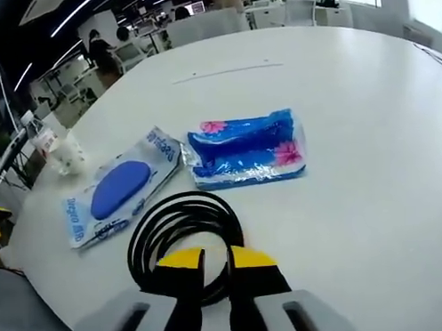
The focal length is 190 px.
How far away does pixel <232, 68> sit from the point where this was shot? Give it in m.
0.429
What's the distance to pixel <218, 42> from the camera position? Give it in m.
0.709
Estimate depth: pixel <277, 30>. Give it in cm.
71.3
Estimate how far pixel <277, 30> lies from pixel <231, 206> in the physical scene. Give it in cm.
91.7
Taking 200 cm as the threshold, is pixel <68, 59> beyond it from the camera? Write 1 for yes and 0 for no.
1
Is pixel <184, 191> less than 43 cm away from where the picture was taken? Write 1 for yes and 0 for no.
1
